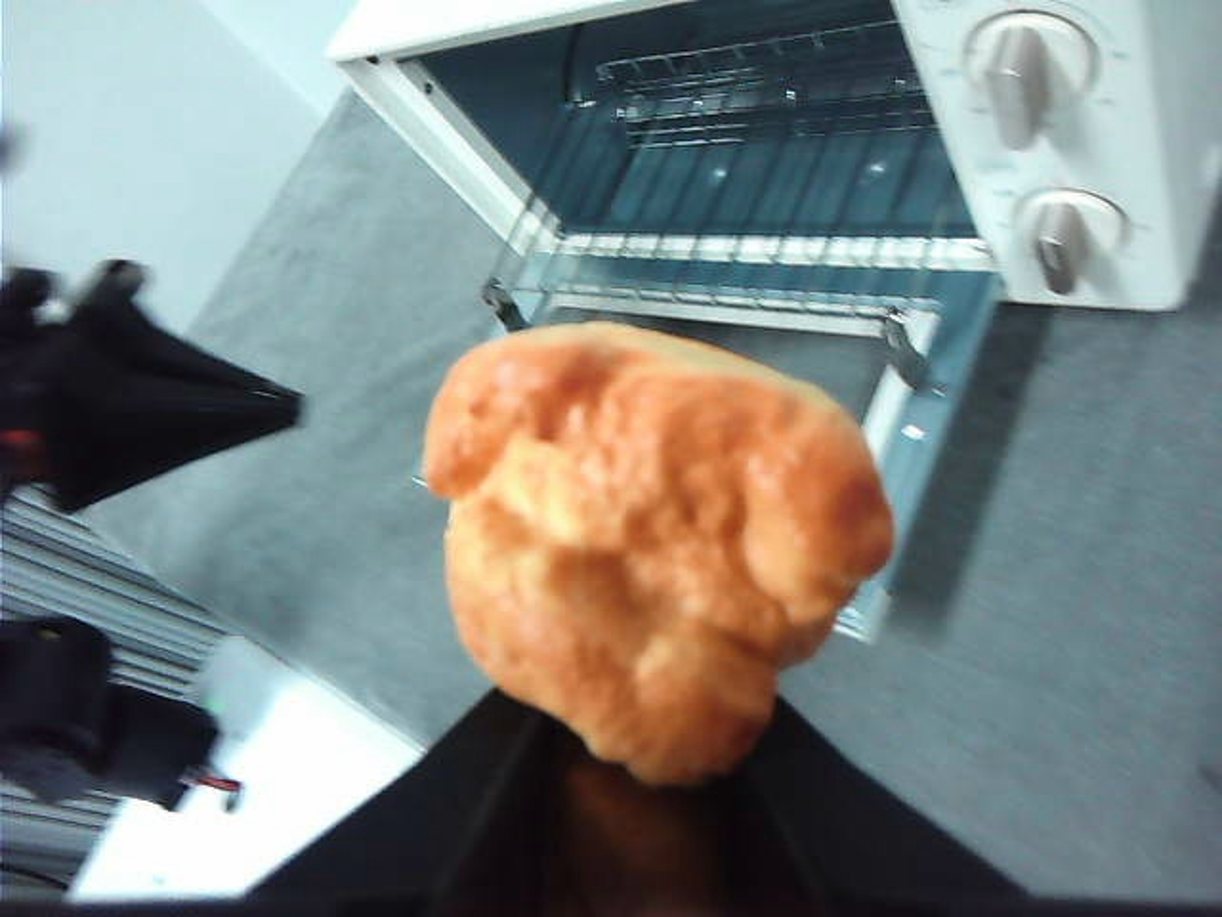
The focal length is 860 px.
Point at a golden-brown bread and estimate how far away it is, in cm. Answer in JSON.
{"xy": [650, 537], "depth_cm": 8.1}
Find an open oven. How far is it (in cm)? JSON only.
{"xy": [1070, 170], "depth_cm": 28.3}
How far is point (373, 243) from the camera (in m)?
0.753
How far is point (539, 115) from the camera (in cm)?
50.1
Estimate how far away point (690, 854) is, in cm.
8.6
